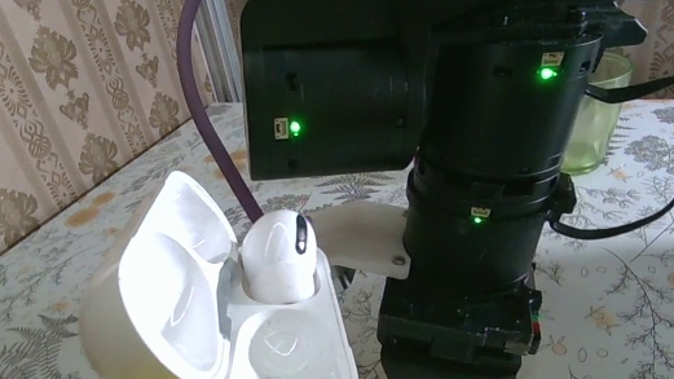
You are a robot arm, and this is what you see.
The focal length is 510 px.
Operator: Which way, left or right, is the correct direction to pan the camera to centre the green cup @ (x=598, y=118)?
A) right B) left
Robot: A)
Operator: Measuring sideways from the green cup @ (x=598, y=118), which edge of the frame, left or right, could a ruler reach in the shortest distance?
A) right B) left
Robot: A)
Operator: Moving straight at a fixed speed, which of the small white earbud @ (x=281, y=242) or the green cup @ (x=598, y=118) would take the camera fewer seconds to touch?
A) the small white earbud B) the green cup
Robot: A)
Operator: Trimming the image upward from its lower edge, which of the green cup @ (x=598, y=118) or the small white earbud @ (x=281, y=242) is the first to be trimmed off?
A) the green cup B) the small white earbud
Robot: B)
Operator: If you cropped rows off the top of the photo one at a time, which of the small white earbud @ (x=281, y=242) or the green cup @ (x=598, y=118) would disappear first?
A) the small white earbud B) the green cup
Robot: B)
